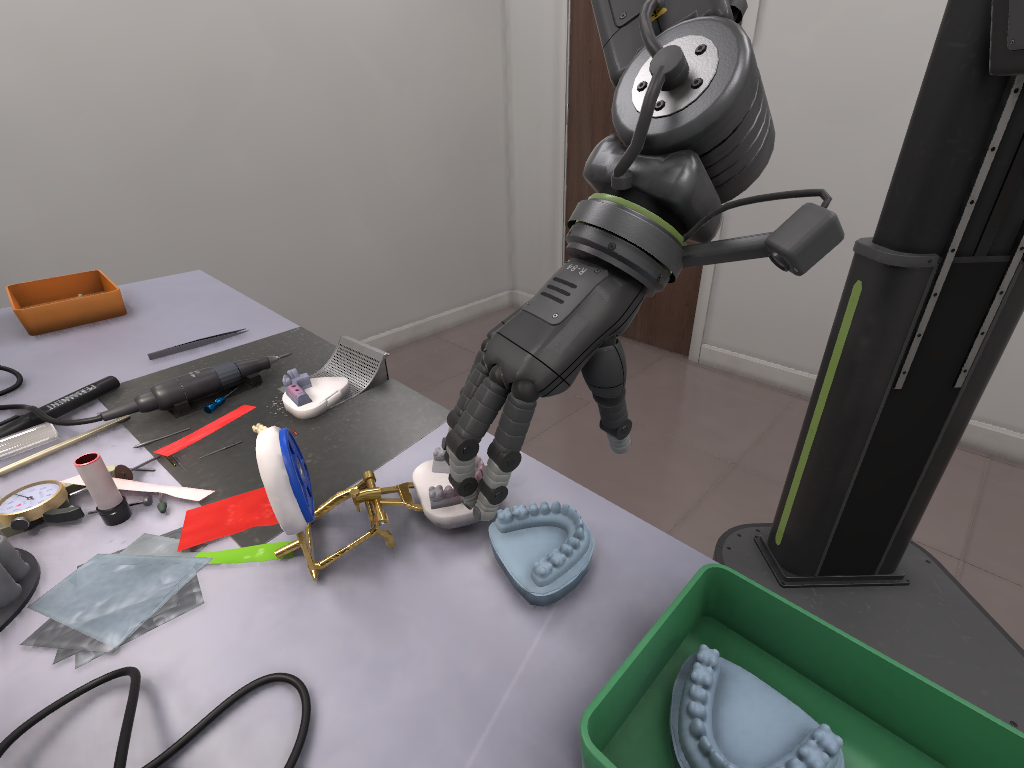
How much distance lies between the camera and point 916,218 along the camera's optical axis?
2.121ft

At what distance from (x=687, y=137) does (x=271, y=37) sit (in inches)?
84.54

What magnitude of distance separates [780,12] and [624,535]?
81.62 inches

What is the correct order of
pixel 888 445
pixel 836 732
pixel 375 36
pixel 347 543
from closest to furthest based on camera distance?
pixel 836 732 < pixel 347 543 < pixel 888 445 < pixel 375 36

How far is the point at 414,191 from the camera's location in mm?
2392

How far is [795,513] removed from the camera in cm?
91.4

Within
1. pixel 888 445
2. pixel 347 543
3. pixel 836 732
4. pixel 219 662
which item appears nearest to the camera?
pixel 836 732

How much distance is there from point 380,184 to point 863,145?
1872 mm

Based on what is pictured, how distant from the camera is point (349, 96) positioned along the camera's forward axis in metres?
2.039

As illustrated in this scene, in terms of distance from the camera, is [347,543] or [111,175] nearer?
[347,543]

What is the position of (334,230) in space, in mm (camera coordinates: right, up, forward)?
(-779, 673, 2175)

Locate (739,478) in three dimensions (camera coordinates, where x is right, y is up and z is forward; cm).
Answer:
(74.0, -30.7, 161.2)

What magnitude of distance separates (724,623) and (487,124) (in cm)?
273.5

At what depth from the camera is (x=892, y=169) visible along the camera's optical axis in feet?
5.295

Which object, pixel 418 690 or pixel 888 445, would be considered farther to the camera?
pixel 888 445

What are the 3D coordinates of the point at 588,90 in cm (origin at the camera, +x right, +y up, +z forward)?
(35.0, 134.2, 226.7)

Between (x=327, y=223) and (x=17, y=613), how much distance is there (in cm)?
208.1

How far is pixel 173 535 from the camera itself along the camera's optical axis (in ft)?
1.168

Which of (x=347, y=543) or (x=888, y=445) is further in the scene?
(x=888, y=445)

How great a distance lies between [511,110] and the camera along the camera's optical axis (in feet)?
8.569

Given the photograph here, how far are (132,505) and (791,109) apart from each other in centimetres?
215.1

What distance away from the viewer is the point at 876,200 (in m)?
1.672

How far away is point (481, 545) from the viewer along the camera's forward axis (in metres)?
0.342
